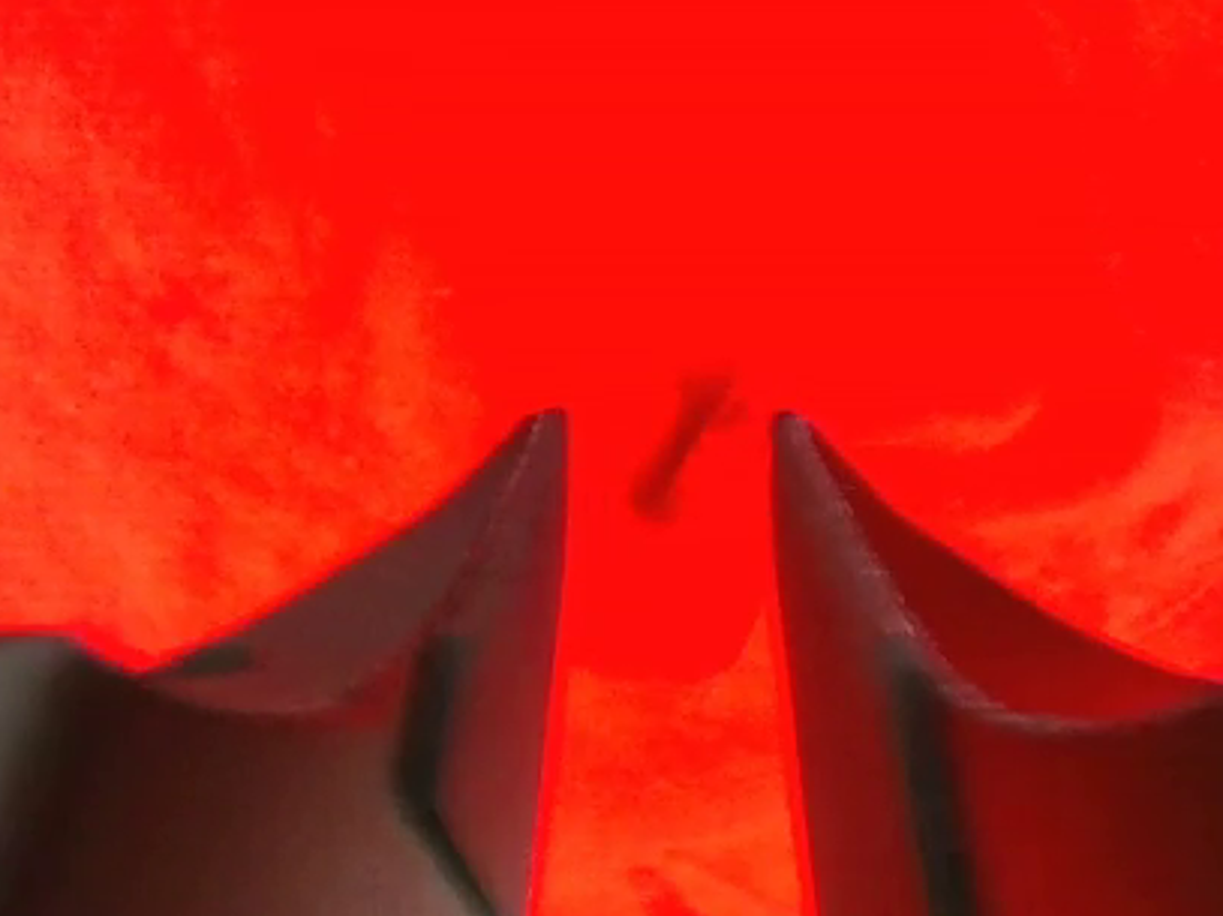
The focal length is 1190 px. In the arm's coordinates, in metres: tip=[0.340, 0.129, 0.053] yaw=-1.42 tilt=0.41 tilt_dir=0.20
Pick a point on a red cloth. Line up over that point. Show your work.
Red cloth: at (301, 28)
Going straight down, the gripper lands at: (672, 292)
Offset right in the picture ≈ -0.052 m
Offset up in the picture ≈ 0.041 m
Picture right, in the arm's axes = (cos(yaw), sin(yaw)) = (cos(-1.42), sin(-1.42)) = (0.150, -0.989)
Picture up, in the arm's axes = (-sin(yaw), cos(yaw)) = (0.989, 0.150)
Move = offset right * picture right + offset up * picture up = -0.052 * (0.150, -0.989) + 0.041 * (0.989, 0.150) = (0.033, 0.058) m
Goal = tip + move = (0.340, 0.129) + (0.033, 0.058) = (0.373, 0.187) m
Length of the move = sqrt(0.033^2 + 0.058^2) = 0.067 m
Lined up before moving (within 0.02 m)? 0.067 >= 0.02, so no
